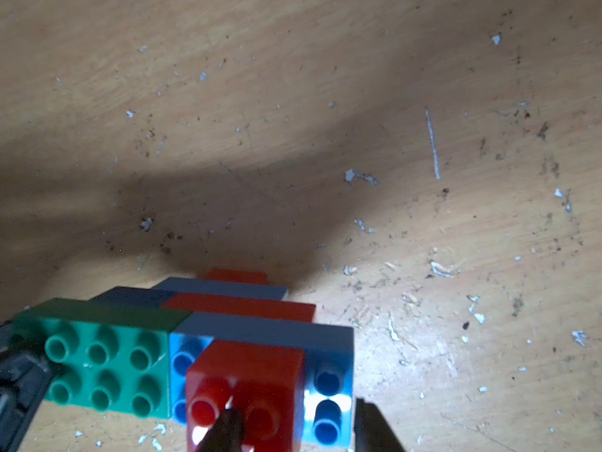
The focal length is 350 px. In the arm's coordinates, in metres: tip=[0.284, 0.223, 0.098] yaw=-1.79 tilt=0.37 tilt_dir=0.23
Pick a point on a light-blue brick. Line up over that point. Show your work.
Light-blue brick: at (329, 386)
Going straight down, the gripper lands at: (291, 424)
Offset right in the image ≈ 0.009 m
Offset up in the image ≈ 0.004 m
Image right, in the arm's axes = (cos(yaw), sin(yaw)) = (cos(-1.79), sin(-1.79)) = (-0.217, -0.976)
Image up, in the arm's axes = (-sin(yaw), cos(yaw)) = (0.976, -0.217)
Move = offset right × image right + offset up × image up = 0.009 × (-0.217, -0.976) + 0.004 × (0.976, -0.217) = (0.002, -0.010) m
Goal = tip + move = (0.284, 0.223) + (0.002, -0.010) = (0.286, 0.213) m
Length of the move = √(0.002² + (-0.010)²) = 0.010 m
Already lined up (within 0.02 m)? 0.010 < 0.02, so yes
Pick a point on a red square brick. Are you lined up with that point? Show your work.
Red square brick: at (250, 375)
Going straight down, the gripper lands at: (291, 424)
Offset right in the image ≈ -0.011 m
Offset up in the image ≈ 0.014 m
Image right, in the arm's axes = (cos(yaw), sin(yaw)) = (cos(-1.79), sin(-1.79)) = (-0.217, -0.976)
Image up, in the arm's axes = (-sin(yaw), cos(yaw)) = (0.976, -0.217)
Move = offset right × image right + offset up × image up = -0.011 × (-0.217, -0.976) + 0.014 × (0.976, -0.217) = (0.016, 0.008) m
Goal = tip + move = (0.284, 0.223) + (0.016, 0.008) = (0.300, 0.231) m
Length of the move = √(0.016² + 0.008²) = 0.018 m
Lined up (within 0.02 m)? 0.018 < 0.02, so yes
